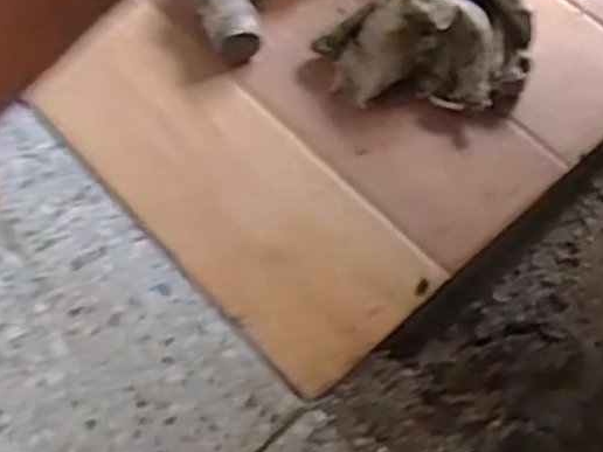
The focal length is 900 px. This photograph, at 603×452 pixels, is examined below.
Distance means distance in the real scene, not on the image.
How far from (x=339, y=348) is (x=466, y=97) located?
0.542 feet

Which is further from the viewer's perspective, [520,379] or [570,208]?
[570,208]

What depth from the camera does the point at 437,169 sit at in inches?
20.53

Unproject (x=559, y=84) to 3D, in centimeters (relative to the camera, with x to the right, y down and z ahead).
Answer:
(15.8, -8.6, 53.4)

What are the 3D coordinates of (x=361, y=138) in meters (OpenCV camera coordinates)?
(0.036, -0.052, 0.534)

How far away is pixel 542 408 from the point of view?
17.92 inches

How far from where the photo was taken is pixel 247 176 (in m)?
0.54

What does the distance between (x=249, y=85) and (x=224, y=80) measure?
0.59 inches

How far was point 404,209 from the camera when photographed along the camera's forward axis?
1.679ft

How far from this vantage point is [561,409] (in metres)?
0.45

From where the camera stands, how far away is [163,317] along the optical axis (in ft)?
1.62

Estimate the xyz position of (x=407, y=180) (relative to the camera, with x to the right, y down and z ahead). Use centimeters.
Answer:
(6.1, -2.6, 52.0)

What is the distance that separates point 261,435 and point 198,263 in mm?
104

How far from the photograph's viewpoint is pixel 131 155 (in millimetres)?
545

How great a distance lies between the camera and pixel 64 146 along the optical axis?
0.55 metres

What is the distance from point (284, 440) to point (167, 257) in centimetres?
12.3

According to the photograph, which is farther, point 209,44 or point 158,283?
point 209,44

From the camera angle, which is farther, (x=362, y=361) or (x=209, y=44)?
(x=209, y=44)

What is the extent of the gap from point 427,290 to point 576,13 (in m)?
0.21

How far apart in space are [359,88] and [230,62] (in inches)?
3.37

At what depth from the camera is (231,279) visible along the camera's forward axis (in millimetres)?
505
